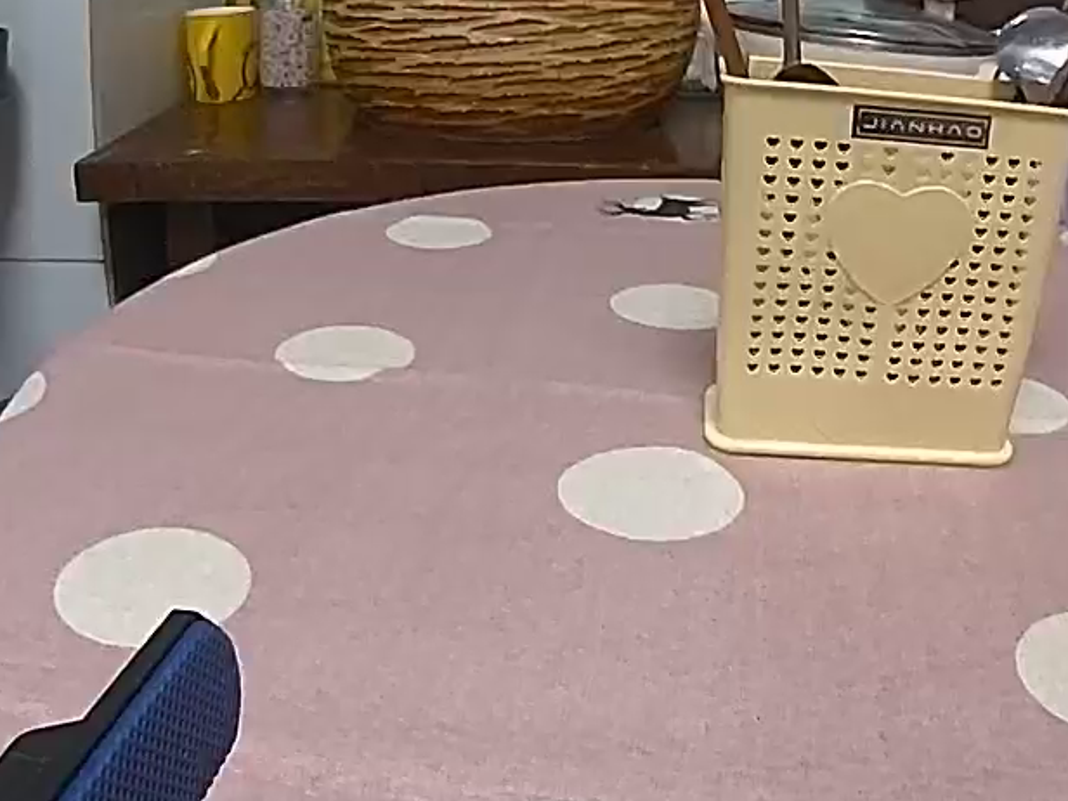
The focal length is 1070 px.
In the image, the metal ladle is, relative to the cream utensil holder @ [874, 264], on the right.
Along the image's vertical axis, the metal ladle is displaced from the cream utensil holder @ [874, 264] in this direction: up.
